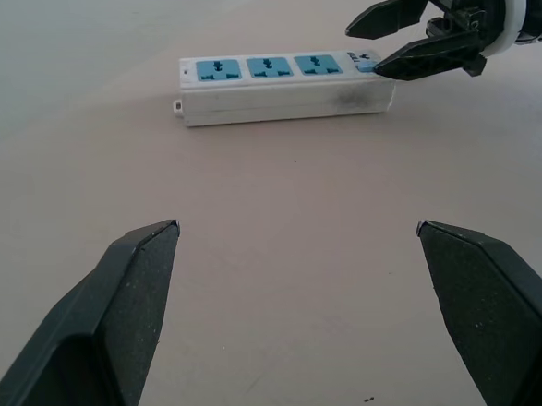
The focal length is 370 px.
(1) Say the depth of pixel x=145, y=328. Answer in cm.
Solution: 7.5
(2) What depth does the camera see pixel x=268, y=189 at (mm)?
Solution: 250
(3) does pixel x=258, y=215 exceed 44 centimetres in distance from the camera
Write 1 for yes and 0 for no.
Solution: 0
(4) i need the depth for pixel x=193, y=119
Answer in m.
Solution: 0.286
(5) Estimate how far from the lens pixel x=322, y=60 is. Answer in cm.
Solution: 30.5
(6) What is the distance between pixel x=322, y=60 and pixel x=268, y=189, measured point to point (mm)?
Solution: 131
